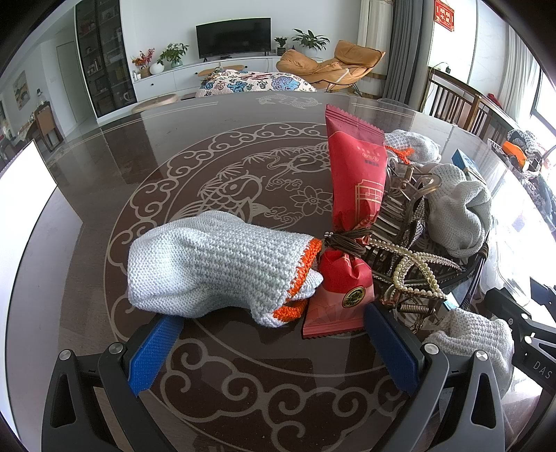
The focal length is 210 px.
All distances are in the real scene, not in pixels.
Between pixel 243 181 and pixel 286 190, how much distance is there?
0.038m

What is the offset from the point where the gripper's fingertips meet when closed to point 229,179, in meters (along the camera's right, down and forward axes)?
(-0.038, -0.089, 0.047)

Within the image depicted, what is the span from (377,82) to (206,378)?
281.5 cm

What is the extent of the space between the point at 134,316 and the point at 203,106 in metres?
0.348

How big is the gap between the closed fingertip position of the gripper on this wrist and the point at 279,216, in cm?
5.7

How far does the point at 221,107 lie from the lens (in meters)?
0.297

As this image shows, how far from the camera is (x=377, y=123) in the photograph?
0.894 feet

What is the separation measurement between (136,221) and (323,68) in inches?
61.86

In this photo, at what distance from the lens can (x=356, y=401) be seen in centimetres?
8.1

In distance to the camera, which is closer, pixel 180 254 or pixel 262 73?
pixel 180 254

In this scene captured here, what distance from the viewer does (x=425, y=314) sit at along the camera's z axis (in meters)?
0.090

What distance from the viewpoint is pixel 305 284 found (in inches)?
3.33

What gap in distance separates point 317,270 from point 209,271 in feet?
0.162

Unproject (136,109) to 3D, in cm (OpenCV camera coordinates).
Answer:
(-164.8, -159.5, 181.5)

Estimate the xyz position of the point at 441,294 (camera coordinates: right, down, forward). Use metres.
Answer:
(0.088, 0.027, 0.084)

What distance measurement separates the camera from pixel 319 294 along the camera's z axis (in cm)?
9.8

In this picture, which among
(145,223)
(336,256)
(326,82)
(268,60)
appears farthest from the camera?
(268,60)

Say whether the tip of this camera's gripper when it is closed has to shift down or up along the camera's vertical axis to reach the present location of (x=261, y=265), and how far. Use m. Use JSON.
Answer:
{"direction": "up", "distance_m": 0.026}

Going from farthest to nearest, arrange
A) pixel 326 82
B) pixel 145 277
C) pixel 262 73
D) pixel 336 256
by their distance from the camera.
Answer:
pixel 326 82, pixel 262 73, pixel 336 256, pixel 145 277

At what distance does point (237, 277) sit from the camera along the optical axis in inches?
3.11

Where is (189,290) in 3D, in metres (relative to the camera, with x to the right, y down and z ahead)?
(-0.035, 0.020, 0.083)

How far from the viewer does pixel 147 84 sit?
179.4cm

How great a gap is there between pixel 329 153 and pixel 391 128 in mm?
272

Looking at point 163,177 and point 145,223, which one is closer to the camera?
point 145,223

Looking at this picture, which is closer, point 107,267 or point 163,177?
point 107,267

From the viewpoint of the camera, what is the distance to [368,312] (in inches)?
3.74

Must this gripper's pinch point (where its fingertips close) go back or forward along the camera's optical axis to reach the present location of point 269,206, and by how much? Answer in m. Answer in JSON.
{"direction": "forward", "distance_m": 0.028}
